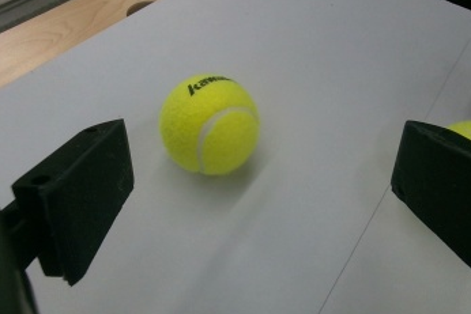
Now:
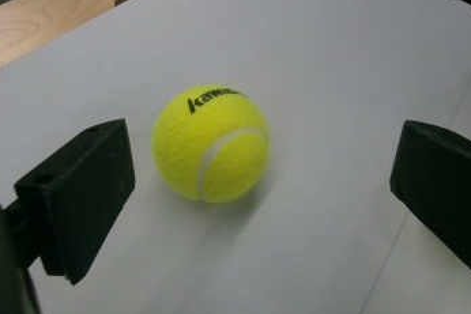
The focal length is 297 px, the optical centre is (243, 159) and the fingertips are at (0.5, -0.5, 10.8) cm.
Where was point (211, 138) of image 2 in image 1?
[207, 115]
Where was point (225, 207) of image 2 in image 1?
[223, 180]
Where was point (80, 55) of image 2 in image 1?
[97, 58]
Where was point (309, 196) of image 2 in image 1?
[299, 172]
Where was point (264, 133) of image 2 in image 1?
[253, 113]
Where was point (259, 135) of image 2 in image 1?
[248, 113]
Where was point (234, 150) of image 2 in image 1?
[227, 124]
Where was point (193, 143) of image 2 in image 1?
[193, 119]
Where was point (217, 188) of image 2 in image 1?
[213, 157]
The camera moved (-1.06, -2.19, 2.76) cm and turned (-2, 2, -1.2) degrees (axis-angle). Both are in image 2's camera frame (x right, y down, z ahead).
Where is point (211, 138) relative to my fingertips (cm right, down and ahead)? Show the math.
Same point in image 1: (207, 115)
Lens distortion: small
With the camera's turn undone = (207, 115) rotated by (2, -2, 1.2) degrees = (197, 103)
Disparity in y = 103 - 138 = -35 px
Pixels from centre = 103 - 159 = -56 px
Depth = (focal length * move down - pixels from centre * move ahead) / disparity = (297 * (-2.19) - (-56) * 2.76) / (-35) = (-650.43 - (-154.56)) / (-35) = -495.87 / (-35) = 14.2 cm
Right of the camera = (x - centre x) * depth / focal length = (211 - 243) * 14.2 / 297 = -1.5 cm
Down from the camera = (y - centre y) * depth / focal length = (138 - 159) * 14.2 / 297 = -1.0 cm
Offset = (right, down, depth) - fingertips = (-1.5, -1.0, 14.2) - (0.5, -0.5, 10.8) = (-2.0, -0.5, 3.4) cm
Is that point where the fingertips would close? no
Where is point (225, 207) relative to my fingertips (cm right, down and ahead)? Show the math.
Same point in image 1: (223, 180)
Lens distortion: small
With the camera's turn undone = (223, 180) rotated by (2, -2, 1.2) degrees = (212, 169)
Disparity in y = 169 - 207 = -38 px
Pixels from centre = 169 - 159 = 10 px
Depth = (focal length * move down - pixels from centre * move ahead) / disparity = (297 * (-2.19) - 10 * 2.76) / (-38) = (-650.43 - 27.6) / (-38) = -678.03 / (-38) = 17.8 cm
Right of the camera = (x - centre x) * depth / focal length = (225 - 243) * 17.8 / 297 = -1.1 cm
Down from the camera = (y - centre y) * depth / focal length = (207 - 159) * 17.8 / 297 = 2.9 cm
Offset = (right, down, depth) - fingertips = (-1.1, 2.9, 17.8) - (0.5, -0.5, 10.8) = (-1.6, 3.4, 7.0) cm
Is that point where the fingertips would close? no
